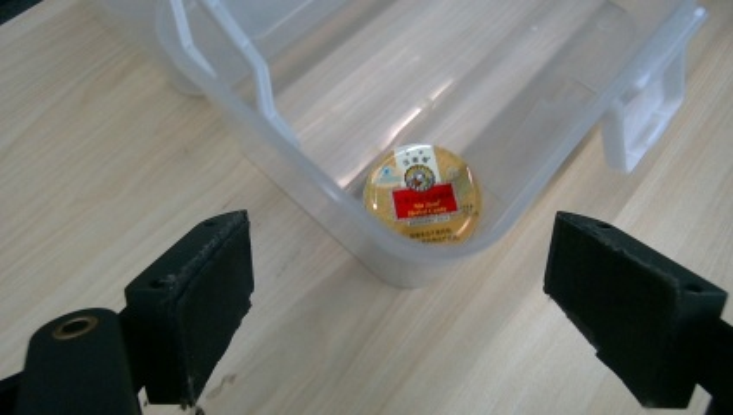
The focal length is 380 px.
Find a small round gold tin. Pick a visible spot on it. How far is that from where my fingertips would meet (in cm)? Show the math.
Where the fingertips would meet: pixel (398, 232), depth ≈ 11.4 cm
Small round gold tin: pixel (422, 192), depth ≈ 22.2 cm
Forward = object depth - fingertip depth = 22.2 - 11.4 = 10.8 cm
Right of the fingertips ≈ 2.3 cm
Down from the fingertips ≈ -1.6 cm
Distance = √(forward² + right² + down²) = √(10.8² + 2.3² + (-1.6)²) = 11.2 cm
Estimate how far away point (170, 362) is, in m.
0.065
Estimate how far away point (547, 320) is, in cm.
22.2
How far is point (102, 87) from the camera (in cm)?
27.8
